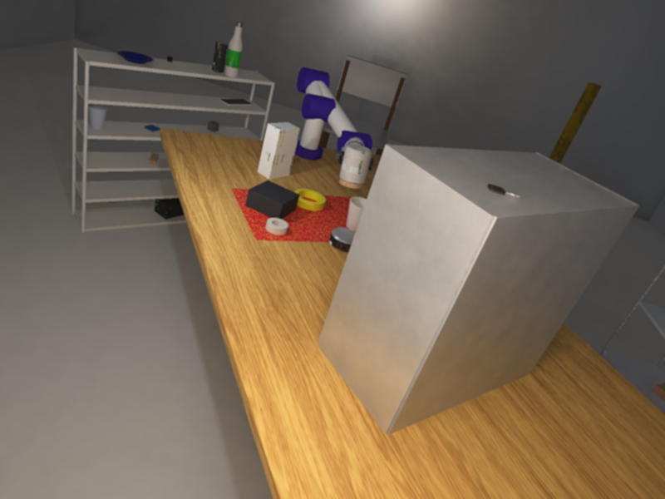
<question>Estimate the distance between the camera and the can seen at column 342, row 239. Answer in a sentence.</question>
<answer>Relative to the camera, the can seen at column 342, row 239 sits at a depth of 1.32 m.</answer>
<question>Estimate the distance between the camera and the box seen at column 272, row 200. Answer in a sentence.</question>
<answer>Relative to the camera, the box seen at column 272, row 200 sits at a depth of 1.36 m.</answer>
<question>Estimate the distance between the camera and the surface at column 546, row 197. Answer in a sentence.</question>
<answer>Relative to the camera, the surface at column 546, row 197 sits at a depth of 0.77 m.</answer>
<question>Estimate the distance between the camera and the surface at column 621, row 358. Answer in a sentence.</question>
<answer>Relative to the camera, the surface at column 621, row 358 sits at a depth of 2.04 m.</answer>
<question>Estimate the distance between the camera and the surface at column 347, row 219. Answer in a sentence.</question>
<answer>Relative to the camera, the surface at column 347, row 219 sits at a depth of 1.47 m.</answer>
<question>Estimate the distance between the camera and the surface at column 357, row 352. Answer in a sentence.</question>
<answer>Relative to the camera, the surface at column 357, row 352 sits at a depth of 0.88 m.</answer>
